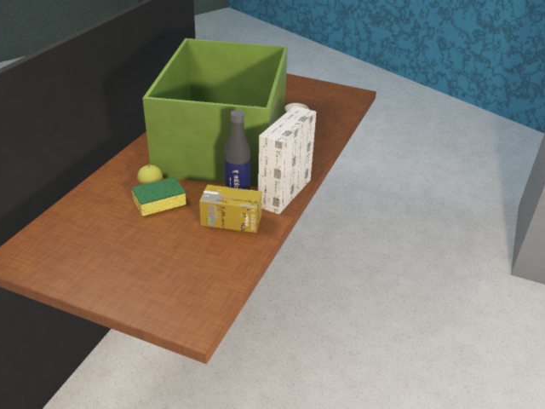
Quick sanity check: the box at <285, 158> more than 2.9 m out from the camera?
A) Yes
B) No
B)
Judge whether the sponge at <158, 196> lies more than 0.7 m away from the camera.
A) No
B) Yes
B)
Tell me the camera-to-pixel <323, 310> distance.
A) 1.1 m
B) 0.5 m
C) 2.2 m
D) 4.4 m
C)
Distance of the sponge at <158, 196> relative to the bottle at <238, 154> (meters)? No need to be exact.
0.2 m
